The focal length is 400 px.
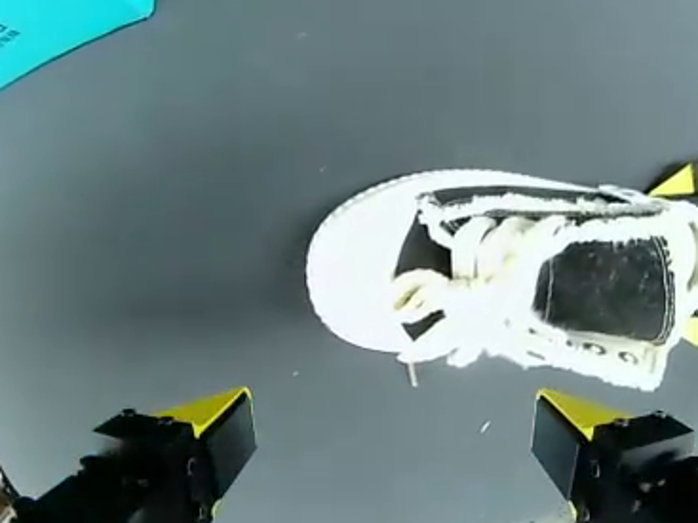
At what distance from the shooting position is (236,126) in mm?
236

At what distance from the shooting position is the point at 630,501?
55 millimetres

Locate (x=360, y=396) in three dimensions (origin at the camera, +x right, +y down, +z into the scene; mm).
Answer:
(6, 90, 257)

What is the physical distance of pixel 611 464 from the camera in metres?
0.065

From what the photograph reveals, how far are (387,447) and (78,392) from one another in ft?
0.852

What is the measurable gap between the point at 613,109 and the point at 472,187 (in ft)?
0.433

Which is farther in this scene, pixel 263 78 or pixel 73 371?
pixel 73 371

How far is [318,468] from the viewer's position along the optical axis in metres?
0.268

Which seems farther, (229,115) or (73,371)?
(73,371)

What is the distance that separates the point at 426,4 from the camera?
0.218 metres

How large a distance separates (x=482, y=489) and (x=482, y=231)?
22.1 centimetres

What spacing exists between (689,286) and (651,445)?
0.720 feet

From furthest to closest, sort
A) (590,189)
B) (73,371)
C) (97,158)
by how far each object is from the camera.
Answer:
1. (73,371)
2. (97,158)
3. (590,189)

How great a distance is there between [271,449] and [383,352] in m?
0.114

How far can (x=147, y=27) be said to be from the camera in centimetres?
22.9

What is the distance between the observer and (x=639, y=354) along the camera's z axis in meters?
0.144

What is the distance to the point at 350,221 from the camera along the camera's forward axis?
20.9 cm

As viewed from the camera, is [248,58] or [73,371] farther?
[73,371]

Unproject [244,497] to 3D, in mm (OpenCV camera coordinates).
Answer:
(-89, 189, 278)

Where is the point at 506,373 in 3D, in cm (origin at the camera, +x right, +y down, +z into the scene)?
(10.5, 7.7, 24.9)

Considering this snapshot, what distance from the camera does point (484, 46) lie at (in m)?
0.220

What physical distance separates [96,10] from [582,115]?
33.8 cm

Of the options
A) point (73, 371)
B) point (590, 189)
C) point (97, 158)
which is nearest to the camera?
point (590, 189)
